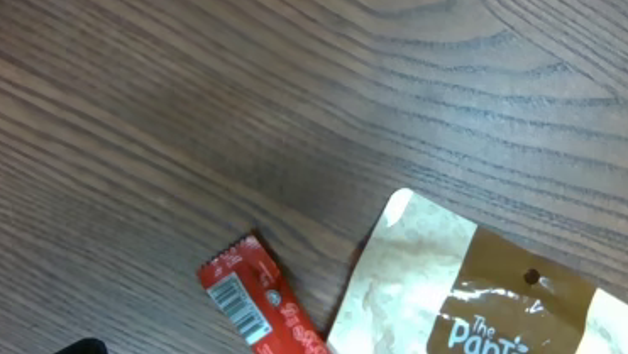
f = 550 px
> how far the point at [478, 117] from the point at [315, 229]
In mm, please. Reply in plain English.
In the real scene, the point at [478, 117] and the point at [315, 229] are separated by 93 mm, point to point.
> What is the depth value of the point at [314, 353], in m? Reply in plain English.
The z-distance from the camera to the point at [314, 353] is 0.252 m.
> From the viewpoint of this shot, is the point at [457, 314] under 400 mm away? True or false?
true
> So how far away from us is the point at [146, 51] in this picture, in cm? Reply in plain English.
The depth of the point at [146, 51] is 25.5 cm.
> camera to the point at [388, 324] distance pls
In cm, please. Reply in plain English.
The point at [388, 324] lies at roughly 24.8 cm from the camera.
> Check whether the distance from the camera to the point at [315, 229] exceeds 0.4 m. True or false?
false
